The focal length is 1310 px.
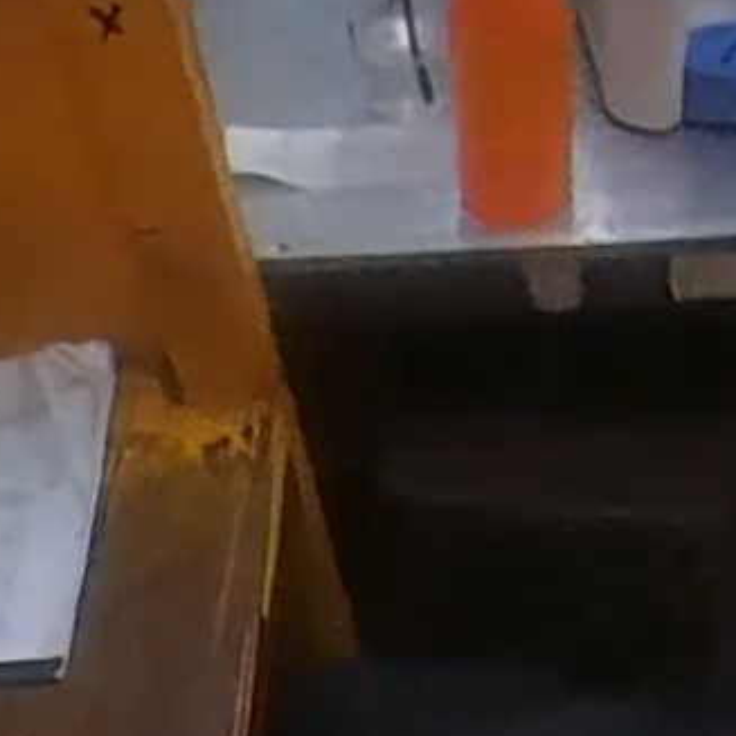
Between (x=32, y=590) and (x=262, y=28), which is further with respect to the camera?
(x=262, y=28)

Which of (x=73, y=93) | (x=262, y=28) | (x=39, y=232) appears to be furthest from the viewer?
(x=262, y=28)

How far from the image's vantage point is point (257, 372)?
0.717 meters

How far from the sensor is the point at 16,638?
64.3cm

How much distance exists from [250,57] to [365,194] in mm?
259

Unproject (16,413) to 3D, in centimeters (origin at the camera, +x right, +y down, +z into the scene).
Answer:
(-19.4, 2.5, 73.8)

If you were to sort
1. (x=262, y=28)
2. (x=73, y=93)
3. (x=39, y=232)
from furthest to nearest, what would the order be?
1. (x=262, y=28)
2. (x=39, y=232)
3. (x=73, y=93)

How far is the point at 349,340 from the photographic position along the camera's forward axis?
90.0cm

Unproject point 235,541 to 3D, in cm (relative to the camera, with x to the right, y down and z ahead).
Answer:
(-6.7, 8.8, 66.5)

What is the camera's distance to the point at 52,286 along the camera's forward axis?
0.710m

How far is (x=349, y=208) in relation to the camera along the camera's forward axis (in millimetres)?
844

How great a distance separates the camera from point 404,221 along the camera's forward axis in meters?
0.832

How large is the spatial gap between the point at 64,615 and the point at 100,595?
0.77 inches

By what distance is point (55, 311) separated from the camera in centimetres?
72.4

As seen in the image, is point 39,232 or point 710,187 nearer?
point 39,232

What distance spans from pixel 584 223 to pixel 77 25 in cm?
35.9

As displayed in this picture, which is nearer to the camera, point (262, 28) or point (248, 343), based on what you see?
point (248, 343)

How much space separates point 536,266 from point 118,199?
286 millimetres

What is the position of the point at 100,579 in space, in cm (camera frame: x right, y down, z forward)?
(-13.4, 10.6, 66.2)

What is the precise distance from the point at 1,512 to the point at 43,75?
0.231 metres

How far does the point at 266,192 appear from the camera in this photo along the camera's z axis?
85.9 cm

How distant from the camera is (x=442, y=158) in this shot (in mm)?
844

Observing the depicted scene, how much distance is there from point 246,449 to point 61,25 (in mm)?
238
